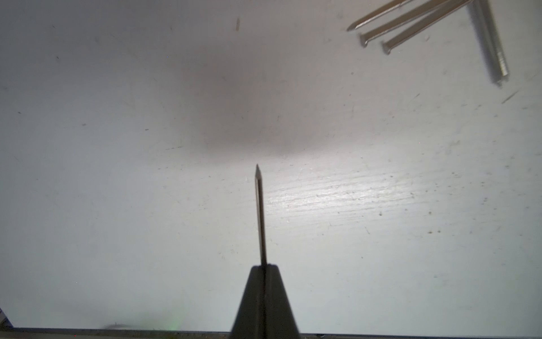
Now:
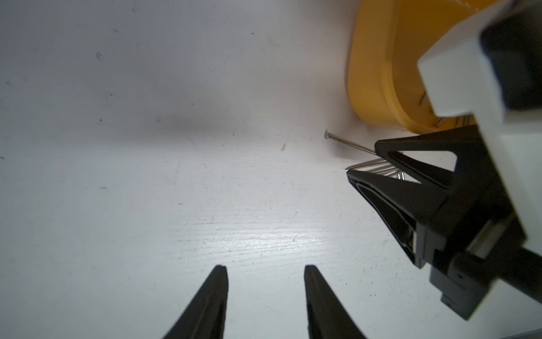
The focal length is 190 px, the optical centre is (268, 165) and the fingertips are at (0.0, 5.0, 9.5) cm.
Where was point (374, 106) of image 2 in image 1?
out of view
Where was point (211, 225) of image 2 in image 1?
[182, 148]
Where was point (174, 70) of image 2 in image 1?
out of view
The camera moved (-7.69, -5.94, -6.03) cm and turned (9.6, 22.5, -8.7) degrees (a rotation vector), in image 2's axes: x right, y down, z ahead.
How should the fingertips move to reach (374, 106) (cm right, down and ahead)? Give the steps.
Same point in image 1: out of view, so can't triangulate
Depth by eye: about 15.8 cm
Right of the camera: about 8.9 cm
Down from the camera: about -4.6 cm
Offset = (right, down, depth) - fingertips = (8.9, -4.6, 15.8) - (0.0, 5.0, 9.5) = (8.9, -9.6, 6.3) cm
Between the fingers? no
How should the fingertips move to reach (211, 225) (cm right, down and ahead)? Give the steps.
Same point in image 1: (182, 148)
Lens distortion: small
Without the rotation = (182, 148) rotated by (-9.6, -22.5, 8.7) degrees = (70, 156)
Shift in x = 70 - 211 = -141 px
Pixels from centre = 70 - 268 = -198 px
Depth = (focal length * move right - pixels from centre * move ahead) / shift = (190 * (-7.69) - (-198) * (-6.03)) / (-141) = (-1461.1 - 1193.94) / (-141) = -2655.04 / (-141) = 18.8 cm
Right of the camera: about -5.6 cm
Down from the camera: about 5.5 cm
Offset = (right, down, depth) - fingertips = (-5.6, 5.5, 18.8) - (0.0, 5.0, 9.5) = (-5.6, 0.5, 9.3) cm
Between the fingers? no
